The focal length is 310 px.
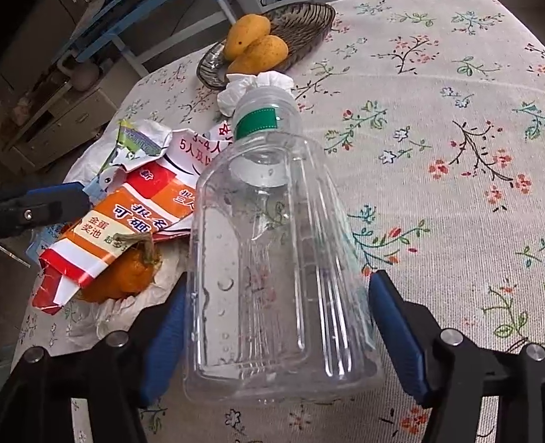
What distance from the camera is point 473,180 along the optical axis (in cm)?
12.2

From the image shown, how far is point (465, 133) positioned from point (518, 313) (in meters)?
0.10

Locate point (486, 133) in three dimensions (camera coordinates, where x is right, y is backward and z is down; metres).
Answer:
(0.112, -0.128, -0.044)

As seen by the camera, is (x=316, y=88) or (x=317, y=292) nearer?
(x=317, y=292)

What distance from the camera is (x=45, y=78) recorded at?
4.464 feet

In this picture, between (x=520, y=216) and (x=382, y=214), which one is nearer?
(x=520, y=216)

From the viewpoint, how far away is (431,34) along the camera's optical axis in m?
0.18

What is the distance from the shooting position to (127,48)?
1.23 metres

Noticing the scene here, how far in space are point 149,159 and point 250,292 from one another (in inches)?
4.30

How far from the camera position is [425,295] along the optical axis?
110 millimetres

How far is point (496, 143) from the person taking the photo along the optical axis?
0.12 meters

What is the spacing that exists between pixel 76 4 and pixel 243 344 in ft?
6.39

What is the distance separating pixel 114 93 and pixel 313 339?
1.61 metres

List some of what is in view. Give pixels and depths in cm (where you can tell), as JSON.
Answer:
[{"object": "orange peel", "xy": [118, 280], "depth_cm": 13.3}, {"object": "clear plastic bottle", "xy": [278, 255]}]

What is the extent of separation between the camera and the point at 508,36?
0.15 meters

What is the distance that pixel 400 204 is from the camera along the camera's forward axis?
0.448 feet

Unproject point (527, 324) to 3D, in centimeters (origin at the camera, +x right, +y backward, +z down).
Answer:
(9.5, -8.2, 4.1)

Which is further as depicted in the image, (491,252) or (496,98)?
(496,98)
